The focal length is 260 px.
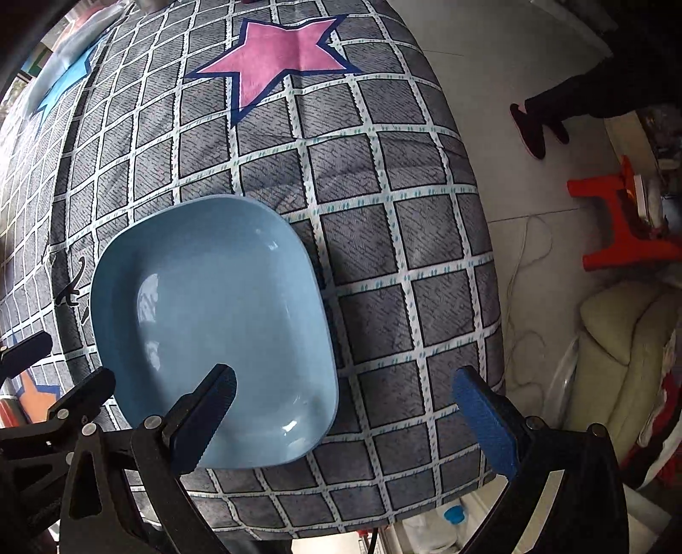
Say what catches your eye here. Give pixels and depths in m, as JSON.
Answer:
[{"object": "blue plate", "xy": [212, 333], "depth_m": 0.182}]

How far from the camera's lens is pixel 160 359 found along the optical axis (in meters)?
0.181

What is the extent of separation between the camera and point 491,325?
0.190m

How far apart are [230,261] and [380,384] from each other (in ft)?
0.470

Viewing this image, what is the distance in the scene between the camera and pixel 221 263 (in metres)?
0.177

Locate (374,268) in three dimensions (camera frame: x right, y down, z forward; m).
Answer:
(0.023, -0.016, 0.181)

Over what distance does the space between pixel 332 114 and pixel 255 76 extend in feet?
0.281

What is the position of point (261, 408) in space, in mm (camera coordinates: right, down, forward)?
(-63, 92, 186)

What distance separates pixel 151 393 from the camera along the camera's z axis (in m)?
0.175

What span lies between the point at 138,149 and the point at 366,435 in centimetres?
33.1

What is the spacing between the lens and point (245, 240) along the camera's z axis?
0.174m

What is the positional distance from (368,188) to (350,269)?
0.193 ft

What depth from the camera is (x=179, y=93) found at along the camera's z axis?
0.159 meters

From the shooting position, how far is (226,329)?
0.182 m

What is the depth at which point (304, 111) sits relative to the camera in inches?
6.59
